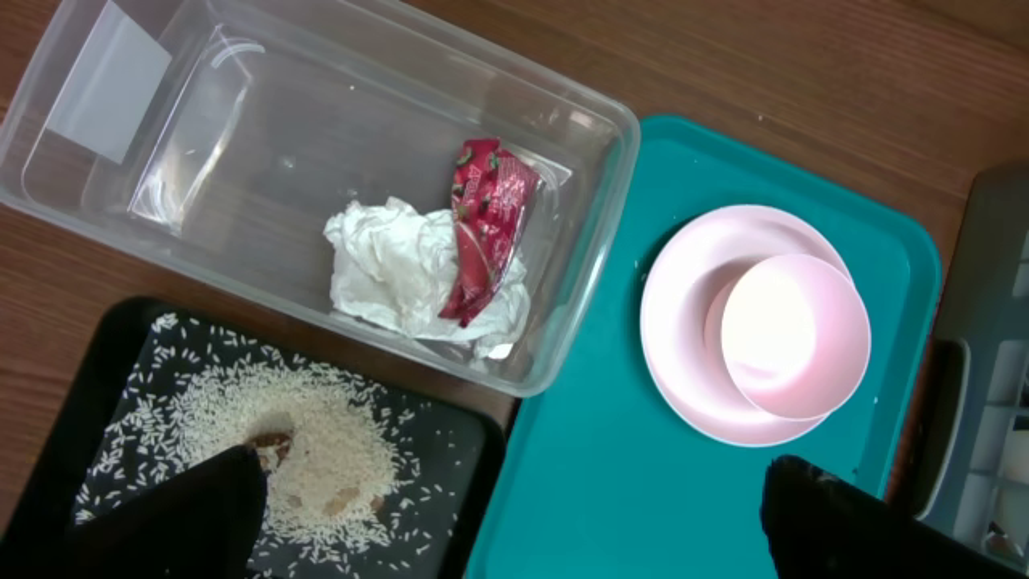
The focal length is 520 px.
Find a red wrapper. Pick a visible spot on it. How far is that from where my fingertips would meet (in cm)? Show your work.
Where the fingertips would meet: at (510, 476), depth ~ 9.5 cm
Red wrapper: at (494, 179), depth ~ 35.9 cm
Forward = object depth - fingertip depth = 35.9 - 9.5 = 26.4 cm
Right of the fingertips ~ -1.4 cm
Down from the fingertips ~ -11.0 cm
Straight-line distance = sqrt(forward**2 + right**2 + down**2) = sqrt(26.4**2 + (-1.4)**2 + (-11.0)**2) = 28.6 cm
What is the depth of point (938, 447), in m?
0.42
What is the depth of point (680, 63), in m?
0.43
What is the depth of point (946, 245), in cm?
45.9
